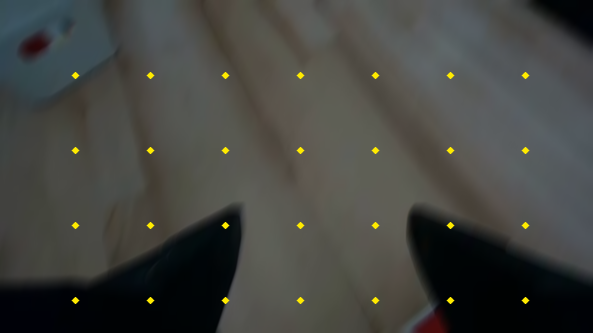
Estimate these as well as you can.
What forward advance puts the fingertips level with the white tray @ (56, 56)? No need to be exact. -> Estimated 26 cm.
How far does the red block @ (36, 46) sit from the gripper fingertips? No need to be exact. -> 38 cm, roughly.
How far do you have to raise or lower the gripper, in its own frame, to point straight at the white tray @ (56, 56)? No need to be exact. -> Offset is 6 cm up.
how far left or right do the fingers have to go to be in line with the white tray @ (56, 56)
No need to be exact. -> Roughly 28 cm left.
